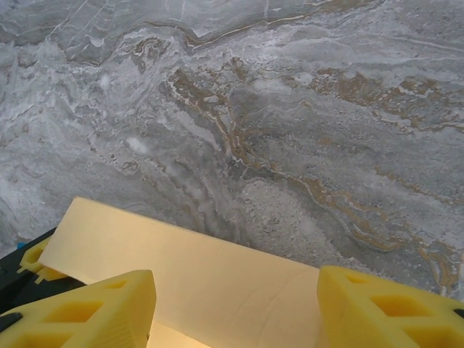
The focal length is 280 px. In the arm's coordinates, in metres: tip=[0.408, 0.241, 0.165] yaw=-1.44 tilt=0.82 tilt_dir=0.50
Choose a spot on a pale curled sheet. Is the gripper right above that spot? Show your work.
Pale curled sheet: at (229, 295)
Where the gripper would land: (255, 278)
Offset right in the image ≈ -0.011 m
Offset up in the image ≈ -0.007 m
Image right, in the arm's axes = (cos(yaw), sin(yaw)) = (cos(-1.44), sin(-1.44)) = (0.130, -0.991)
Image up, in the arm's axes = (-sin(yaw), cos(yaw)) = (0.991, 0.130)
Move = offset right × image right + offset up × image up = -0.011 × (0.130, -0.991) + (-0.007) × (0.991, 0.130) = (-0.008, 0.010) m
Target = tip + move = (0.408, 0.241) + (-0.008, 0.010) = (0.400, 0.251) m
Distance to move = √((-0.008)² + 0.010²) = 0.013 m
Lined up (within 0.02 m)? 0.013 < 0.02, so yes
